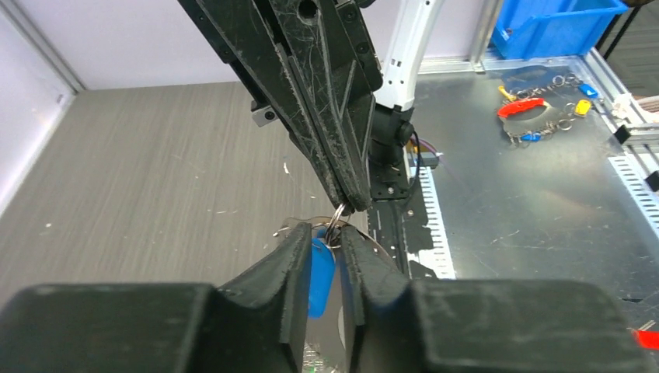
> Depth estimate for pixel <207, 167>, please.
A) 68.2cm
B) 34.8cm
A) 68.2cm
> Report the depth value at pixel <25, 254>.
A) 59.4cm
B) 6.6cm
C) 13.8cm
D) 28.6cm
A) 59.4cm
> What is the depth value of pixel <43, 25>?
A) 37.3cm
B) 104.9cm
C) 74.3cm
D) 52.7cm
C) 74.3cm
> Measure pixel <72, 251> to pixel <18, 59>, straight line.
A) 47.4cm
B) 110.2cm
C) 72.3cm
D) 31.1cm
A) 47.4cm
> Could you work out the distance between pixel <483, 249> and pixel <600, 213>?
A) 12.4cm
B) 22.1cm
B) 22.1cm
